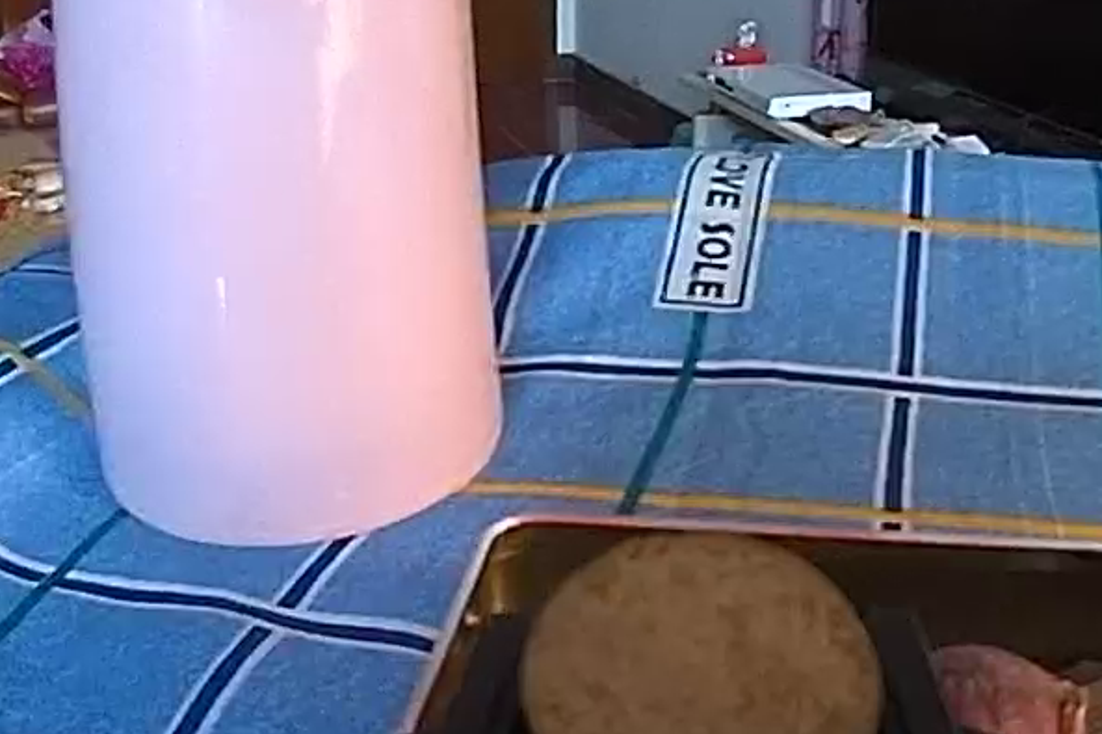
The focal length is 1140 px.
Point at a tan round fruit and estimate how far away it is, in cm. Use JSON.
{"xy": [703, 692], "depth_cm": 9.8}
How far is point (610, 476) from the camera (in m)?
0.35
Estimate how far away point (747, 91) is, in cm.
226.7
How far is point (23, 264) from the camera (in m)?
0.43
